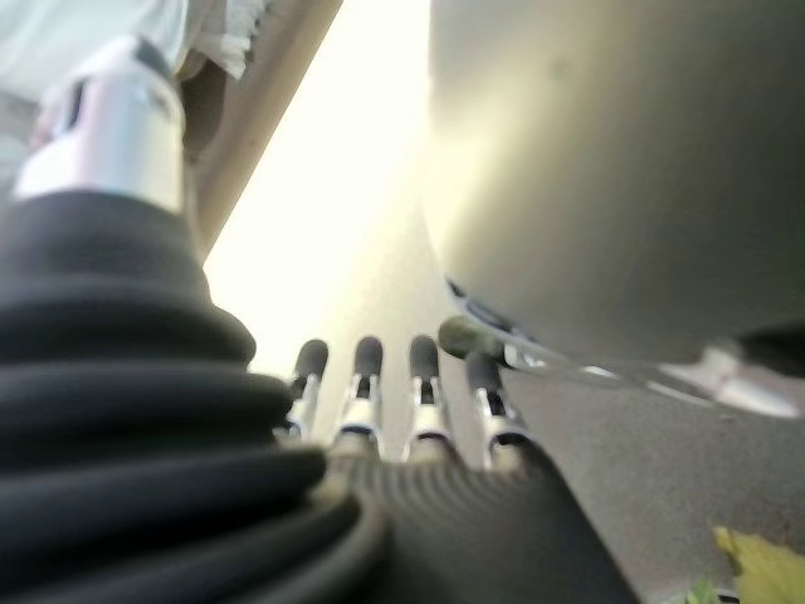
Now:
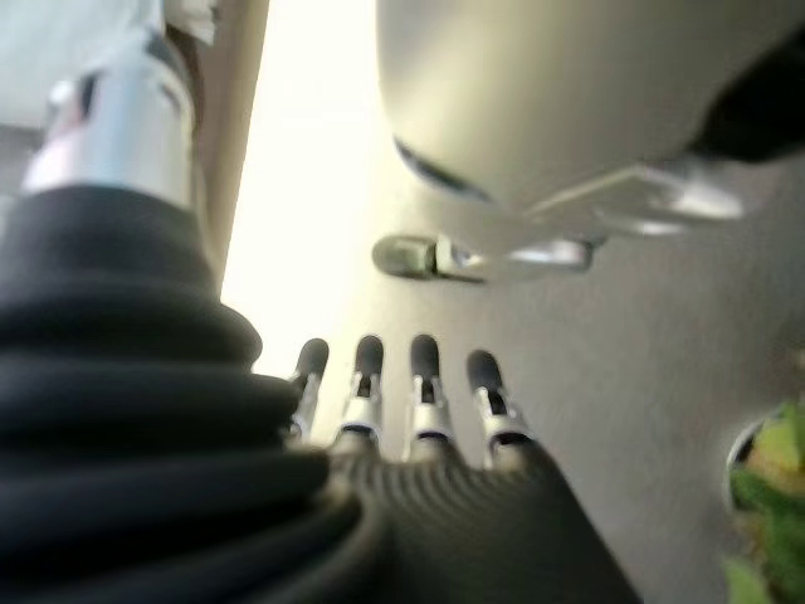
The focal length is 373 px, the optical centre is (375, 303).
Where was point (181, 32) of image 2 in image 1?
[217, 67]
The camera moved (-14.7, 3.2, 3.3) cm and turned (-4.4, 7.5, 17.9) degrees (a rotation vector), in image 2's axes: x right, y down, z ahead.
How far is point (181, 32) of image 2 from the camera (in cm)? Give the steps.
Match in image 1: (217, 67)
Lens distortion: small
Without the rotation = (217, 67) rotated by (4.4, -7.5, -17.9) degrees = (65, 81)
Parallax in x = 65 - 181 = -116 px
Pixels from centre = 65 - 375 = -310 px
Depth = (focal length * move right - pixels from centre * move ahead) / parallax = (373 * (-14.7) - (-310) * 3.3) / (-116) = (-5483.1 - (-1023)) / (-116) = -4460.1 / (-116) = 38.4 cm
